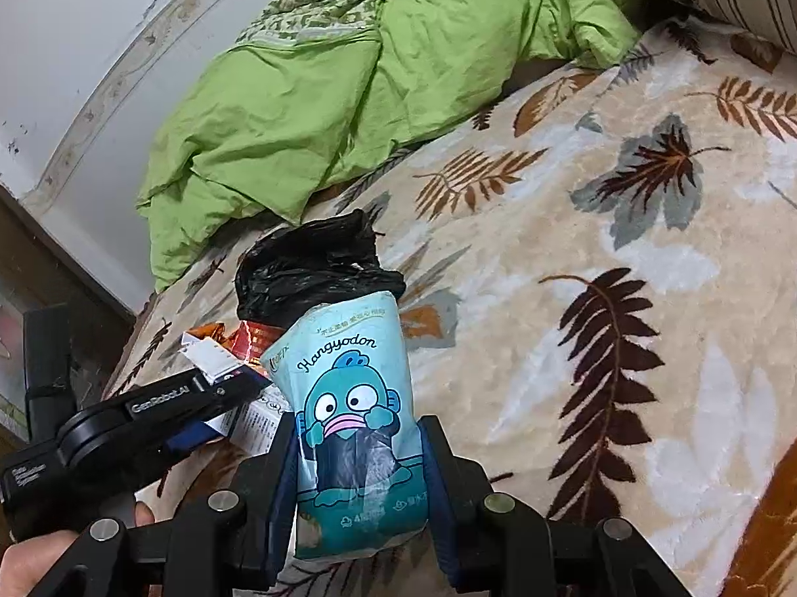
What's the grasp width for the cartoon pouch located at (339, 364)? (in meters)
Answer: It measures about 0.03 meters.
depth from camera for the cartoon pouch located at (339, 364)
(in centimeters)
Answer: It's 11 centimeters away.
